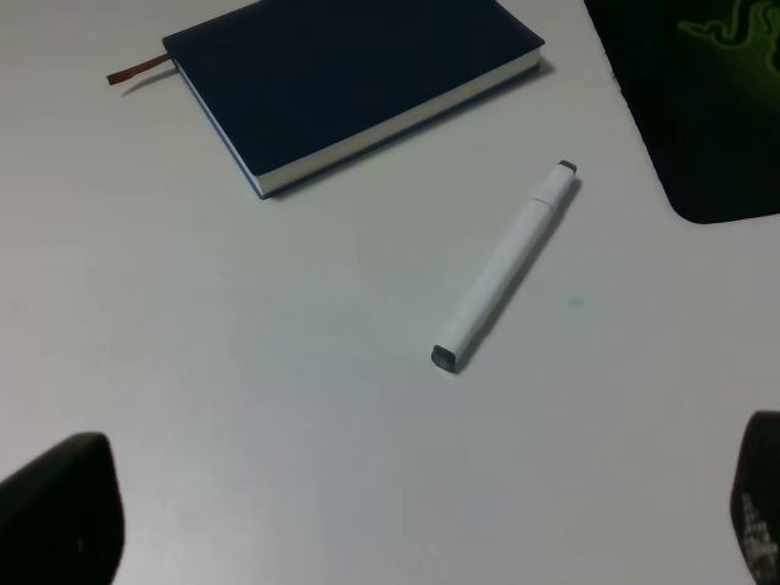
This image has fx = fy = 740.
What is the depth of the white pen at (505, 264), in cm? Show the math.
Real size ≈ 1.7 cm
Edges: (491, 255), (517, 272)
Size in pixels = √((517 - 491)² + (272 - 255)²) = 31 px
Depth = focal length · real size / size in pixels = 740 · 1.7 / 31 = 40.6 cm
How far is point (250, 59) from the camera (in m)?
0.503
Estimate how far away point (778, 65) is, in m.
0.499
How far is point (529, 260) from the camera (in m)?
0.426
